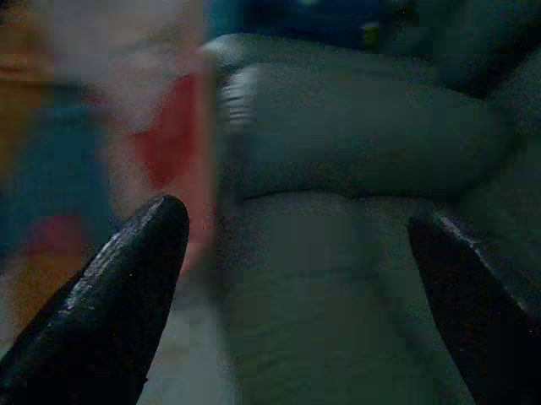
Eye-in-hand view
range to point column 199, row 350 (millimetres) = 796
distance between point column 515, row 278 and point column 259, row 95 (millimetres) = 503
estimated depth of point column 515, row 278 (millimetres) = 67
